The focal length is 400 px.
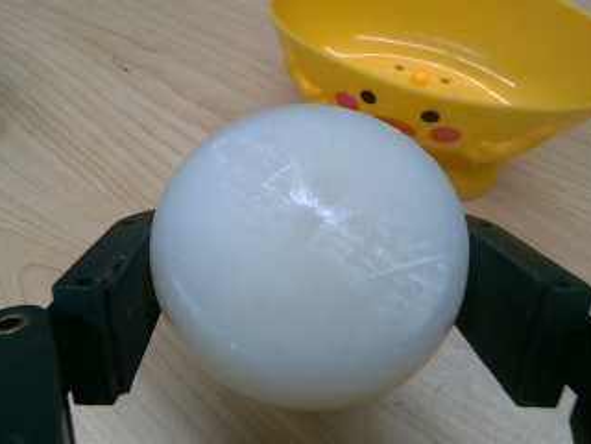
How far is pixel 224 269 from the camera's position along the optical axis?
70 mm

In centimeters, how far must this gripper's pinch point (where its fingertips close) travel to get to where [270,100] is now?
11.5

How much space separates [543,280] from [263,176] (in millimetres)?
52

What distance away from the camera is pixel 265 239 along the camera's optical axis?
0.234 ft

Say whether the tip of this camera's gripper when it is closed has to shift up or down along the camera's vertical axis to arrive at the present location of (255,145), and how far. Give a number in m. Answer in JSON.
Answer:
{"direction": "up", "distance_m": 0.021}

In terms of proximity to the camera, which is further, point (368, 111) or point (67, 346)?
point (368, 111)

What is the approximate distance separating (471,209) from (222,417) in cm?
12.6

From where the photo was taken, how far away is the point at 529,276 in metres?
0.073

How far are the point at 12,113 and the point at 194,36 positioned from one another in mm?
110

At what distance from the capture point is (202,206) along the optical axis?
7.4cm

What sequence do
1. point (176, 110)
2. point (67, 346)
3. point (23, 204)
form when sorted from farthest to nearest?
1. point (176, 110)
2. point (23, 204)
3. point (67, 346)

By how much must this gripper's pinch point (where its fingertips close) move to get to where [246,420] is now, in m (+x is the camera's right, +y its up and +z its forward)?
(-0.017, -0.058, 0.017)

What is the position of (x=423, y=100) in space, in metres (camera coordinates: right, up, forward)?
(0.039, 0.037, 0.126)

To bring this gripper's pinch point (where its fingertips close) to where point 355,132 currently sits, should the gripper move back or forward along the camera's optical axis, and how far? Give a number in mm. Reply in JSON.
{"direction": "back", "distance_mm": 32}

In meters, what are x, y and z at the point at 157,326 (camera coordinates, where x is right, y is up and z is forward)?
(-0.049, -0.037, 0.141)

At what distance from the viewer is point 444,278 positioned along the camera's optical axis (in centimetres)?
7.4

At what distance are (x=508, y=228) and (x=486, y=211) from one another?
0.034 feet

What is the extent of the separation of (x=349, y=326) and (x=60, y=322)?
4.9cm

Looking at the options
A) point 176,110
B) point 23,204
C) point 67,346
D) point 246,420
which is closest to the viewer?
point 67,346

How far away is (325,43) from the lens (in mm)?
179

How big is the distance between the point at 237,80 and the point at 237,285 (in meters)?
0.169

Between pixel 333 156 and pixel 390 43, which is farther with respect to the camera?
pixel 390 43

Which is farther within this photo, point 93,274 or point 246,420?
point 246,420

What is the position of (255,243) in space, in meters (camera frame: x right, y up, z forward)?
(-0.007, -0.004, 0.071)

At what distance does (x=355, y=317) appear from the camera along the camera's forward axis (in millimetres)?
68

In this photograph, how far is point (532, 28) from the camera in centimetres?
15.8

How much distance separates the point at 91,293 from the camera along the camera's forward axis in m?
0.064
